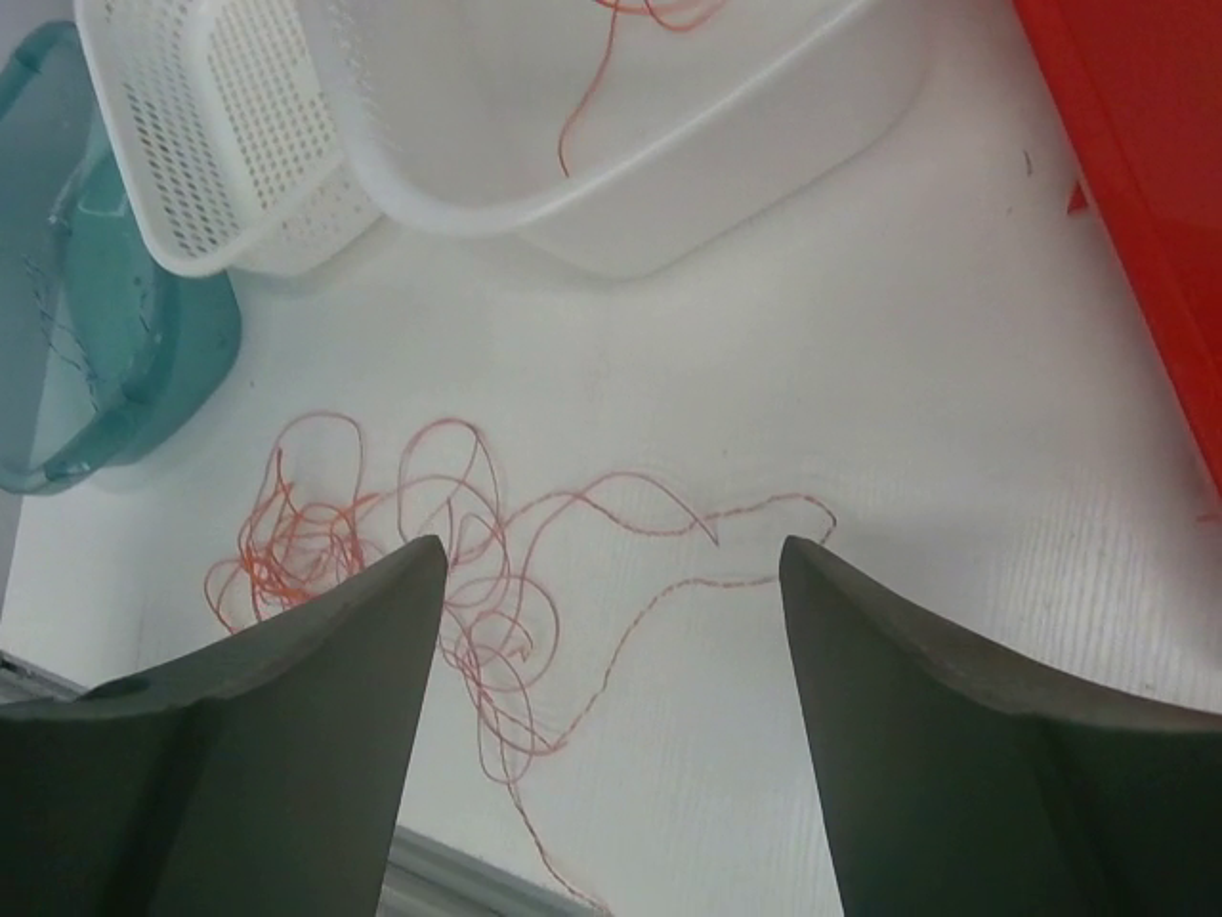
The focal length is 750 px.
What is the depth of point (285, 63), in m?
0.586
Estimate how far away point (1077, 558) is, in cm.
32.8
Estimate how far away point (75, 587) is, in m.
0.648
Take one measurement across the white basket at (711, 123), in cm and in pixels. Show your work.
Real span ≈ 25.6 cm
Opposite edges: (342, 138), (875, 138)
Span in pixels = 875 - 342 = 533 px
